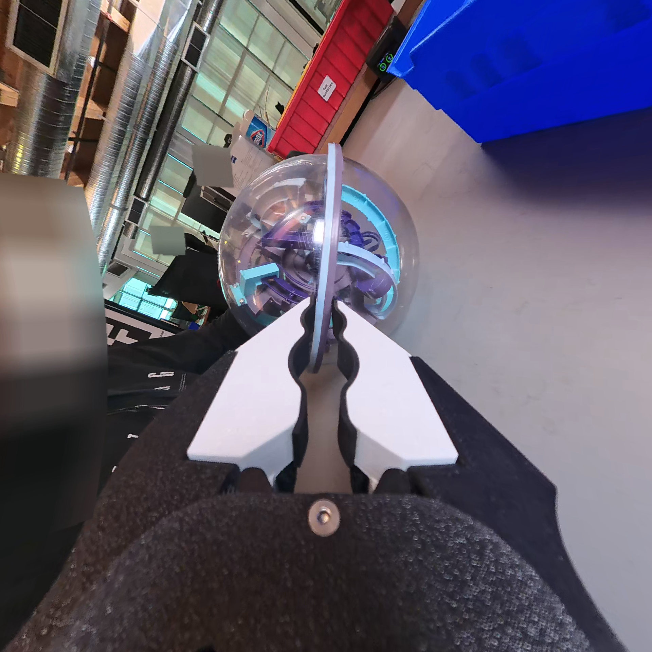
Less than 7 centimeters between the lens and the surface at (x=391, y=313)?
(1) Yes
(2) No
2

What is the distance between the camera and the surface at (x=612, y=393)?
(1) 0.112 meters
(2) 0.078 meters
1

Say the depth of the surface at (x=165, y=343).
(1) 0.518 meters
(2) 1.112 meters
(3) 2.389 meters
1

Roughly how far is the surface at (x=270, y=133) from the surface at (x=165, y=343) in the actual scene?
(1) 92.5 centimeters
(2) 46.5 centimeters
1

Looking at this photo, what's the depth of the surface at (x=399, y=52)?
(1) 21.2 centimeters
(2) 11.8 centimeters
1

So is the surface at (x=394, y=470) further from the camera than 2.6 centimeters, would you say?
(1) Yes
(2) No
1

